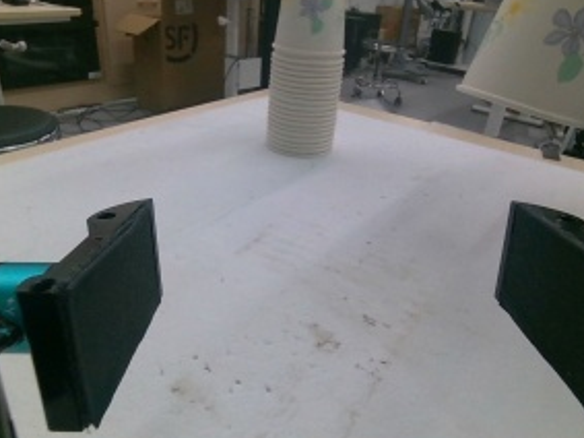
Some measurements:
- Give the depth of point (x=360, y=108) relative to the camera. No need to be exact.
- ~0.67 m
- Is point (x=141, y=224) farther from the camera than point (x=455, y=118)? (Y/N)
- N
- Say the depth of point (x=153, y=364). No need to be exact.
- ~0.21 m
- Which one is closer to the lens, point (x=545, y=224) or point (x=275, y=129), in this image?
- point (x=545, y=224)
- please estimate depth for point (x=465, y=323)
No need to be exact.
- ~0.25 m
- Compute the norm of the vector from point (x=141, y=224) to point (x=455, y=118). No need to be exact.
- ~3.23 m
- Roughly how far is point (x=275, y=129) from point (x=465, y=323) in the actual scene? No need to be exact.
- ~0.28 m
